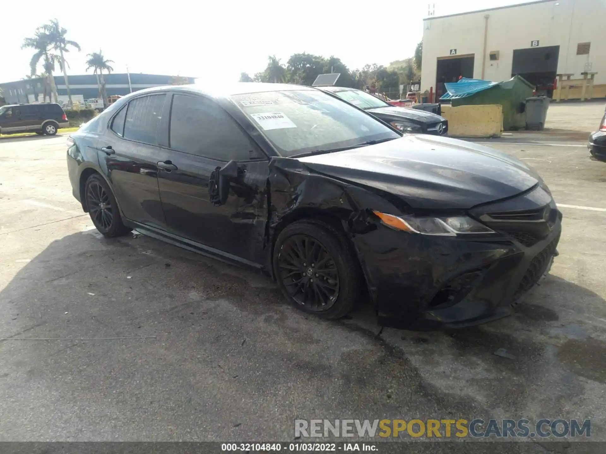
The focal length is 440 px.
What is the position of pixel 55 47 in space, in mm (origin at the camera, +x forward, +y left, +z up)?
(53969, 30331, 21952)

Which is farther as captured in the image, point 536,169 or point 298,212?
point 536,169

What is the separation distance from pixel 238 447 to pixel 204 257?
2.56 metres

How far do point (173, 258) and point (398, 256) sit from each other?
2.72 m

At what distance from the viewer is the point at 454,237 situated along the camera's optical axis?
2406mm

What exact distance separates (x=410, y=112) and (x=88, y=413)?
974 centimetres

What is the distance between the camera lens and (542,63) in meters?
39.1

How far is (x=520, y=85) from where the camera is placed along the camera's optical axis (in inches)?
580

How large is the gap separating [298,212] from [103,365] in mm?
1553

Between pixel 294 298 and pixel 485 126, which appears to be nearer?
pixel 294 298

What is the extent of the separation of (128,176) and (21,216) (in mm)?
3118

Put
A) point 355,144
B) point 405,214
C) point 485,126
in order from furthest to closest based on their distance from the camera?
point 485,126
point 355,144
point 405,214

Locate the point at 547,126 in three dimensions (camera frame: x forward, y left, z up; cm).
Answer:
(1562, -864, 356)

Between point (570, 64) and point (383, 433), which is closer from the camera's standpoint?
point (383, 433)

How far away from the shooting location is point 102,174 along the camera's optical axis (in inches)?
184

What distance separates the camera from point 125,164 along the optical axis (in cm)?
425

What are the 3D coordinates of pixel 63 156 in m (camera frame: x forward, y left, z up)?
(13.26, 7.19, 2.11)

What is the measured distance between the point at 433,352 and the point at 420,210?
89 centimetres

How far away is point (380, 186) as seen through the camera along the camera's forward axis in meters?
2.62

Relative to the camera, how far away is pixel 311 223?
2.89 m

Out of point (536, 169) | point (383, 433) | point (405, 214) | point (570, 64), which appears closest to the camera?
point (383, 433)

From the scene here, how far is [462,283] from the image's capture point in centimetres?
243

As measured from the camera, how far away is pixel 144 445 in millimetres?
2096
